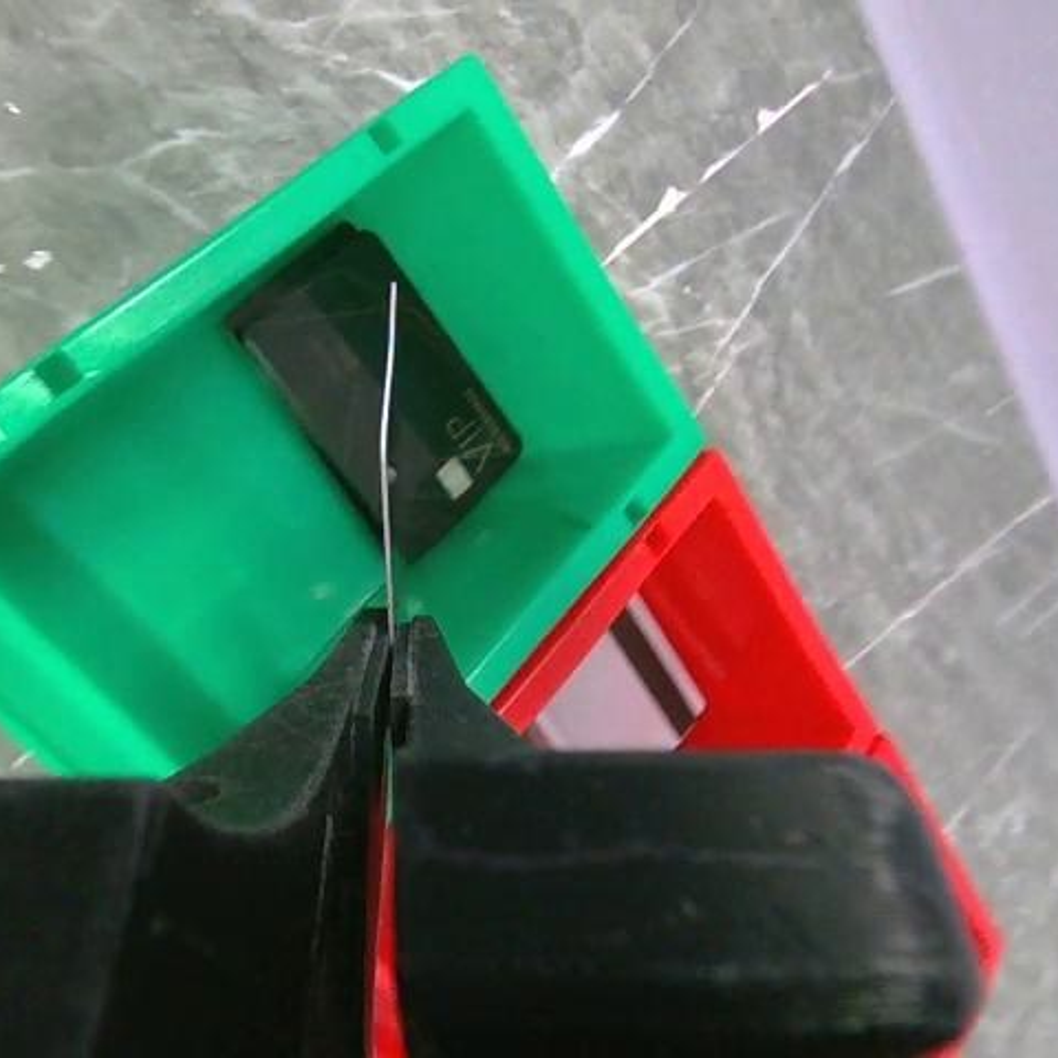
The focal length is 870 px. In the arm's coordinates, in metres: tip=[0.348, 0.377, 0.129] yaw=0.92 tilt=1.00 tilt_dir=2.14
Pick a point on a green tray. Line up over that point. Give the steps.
Green tray: pixel (122, 552)
Going straight down, the gripper lands at: (226, 589)
Gap right in the picture ≈ -0.029 m
Gap up in the picture ≈ 0.010 m
Picture right, in the arm's axes = (cos(yaw), sin(yaw)) = (cos(0.92), sin(0.92)) = (0.606, 0.796)
Picture up, in the arm's axes = (-sin(yaw), cos(yaw)) = (-0.796, 0.606)
Move = gap right × picture right + gap up × picture up = -0.029 × (0.606, 0.796) + 0.010 × (-0.796, 0.606) = (-0.026, -0.017) m
New position = tip + move = (0.348, 0.377) + (-0.026, -0.017) = (0.322, 0.360) m
Distance to move = √((-0.026)² + (-0.017)²) = 0.031 m
Lined up to begin with (within 0.02 m)? 0.031 ≥ 0.02, so no
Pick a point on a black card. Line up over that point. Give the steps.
Black card: pixel (314, 325)
Going straight down, the gripper lands at: (226, 589)
Gap right in the picture ≈ 0.022 m
Gap up in the picture ≈ 0.077 m
Picture right, in the arm's axes = (cos(yaw), sin(yaw)) = (cos(0.92), sin(0.92)) = (0.606, 0.796)
Picture up, in the arm's axes = (-sin(yaw), cos(yaw)) = (-0.796, 0.606)
Move = gap right × picture right + gap up × picture up = 0.022 × (0.606, 0.796) + 0.077 × (-0.796, 0.606) = (-0.048, 0.064) m
New position = tip + move = (0.348, 0.377) + (-0.048, 0.064) = (0.300, 0.441) m
Distance to move = √((-0.048)² + 0.064²) = 0.080 m
Lined up to begin with (within 0.02 m)? 0.080 ≥ 0.02, so no
